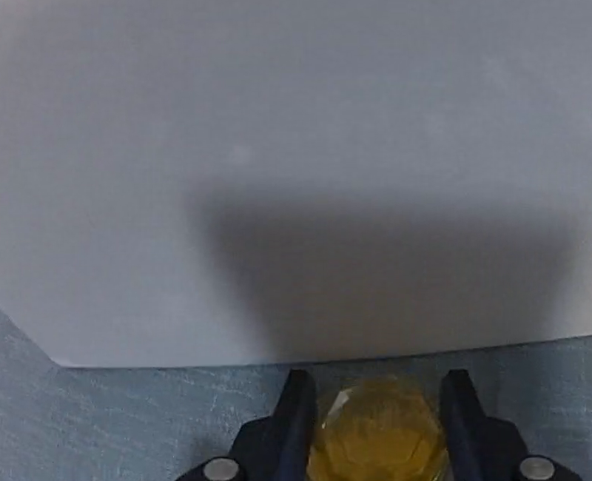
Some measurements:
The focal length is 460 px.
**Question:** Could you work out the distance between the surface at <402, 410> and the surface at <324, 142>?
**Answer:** Roughly 2.6 in

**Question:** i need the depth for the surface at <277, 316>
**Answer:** Roughly 4.4 in

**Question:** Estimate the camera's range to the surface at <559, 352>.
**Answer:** Roughly 5.1 in

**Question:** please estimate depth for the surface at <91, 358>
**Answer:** Roughly 5.3 in

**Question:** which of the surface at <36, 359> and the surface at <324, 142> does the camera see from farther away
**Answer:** The surface at <36, 359>

